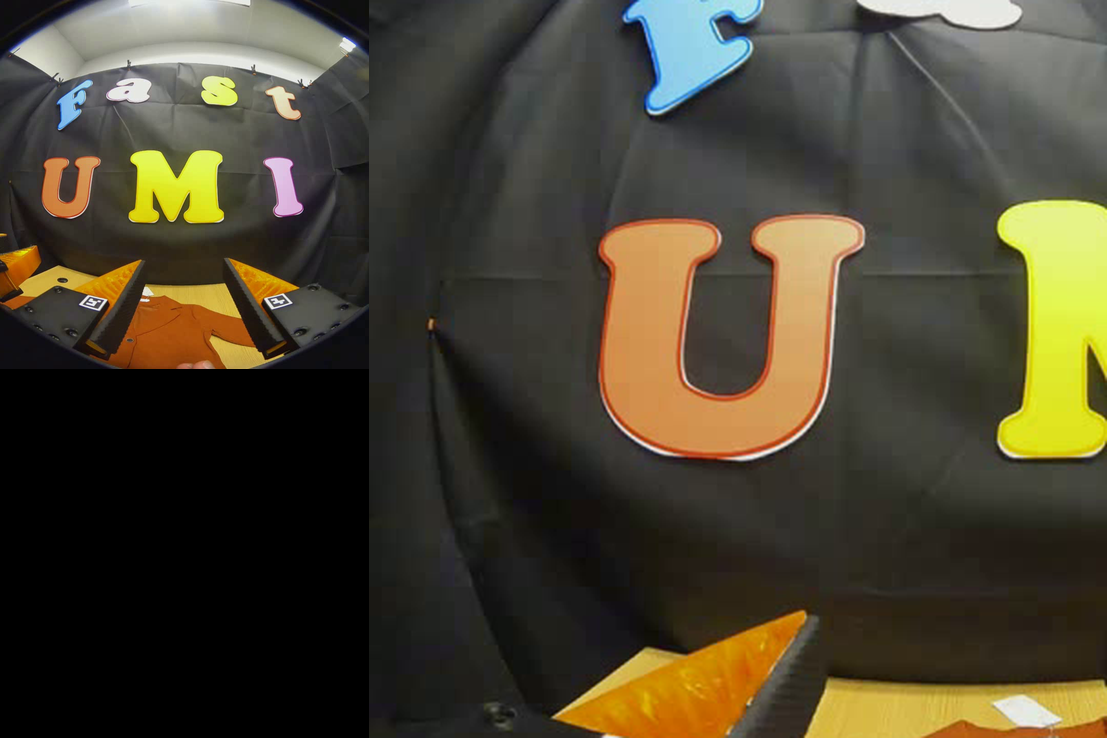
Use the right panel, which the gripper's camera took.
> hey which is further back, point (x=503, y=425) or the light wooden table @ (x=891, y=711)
point (x=503, y=425)
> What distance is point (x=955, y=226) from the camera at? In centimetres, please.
56 cm
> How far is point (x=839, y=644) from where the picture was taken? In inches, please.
24 in
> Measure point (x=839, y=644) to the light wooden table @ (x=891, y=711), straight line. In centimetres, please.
11 cm
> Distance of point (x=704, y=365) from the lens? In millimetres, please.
642 mm
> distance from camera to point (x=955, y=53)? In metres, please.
0.57 m
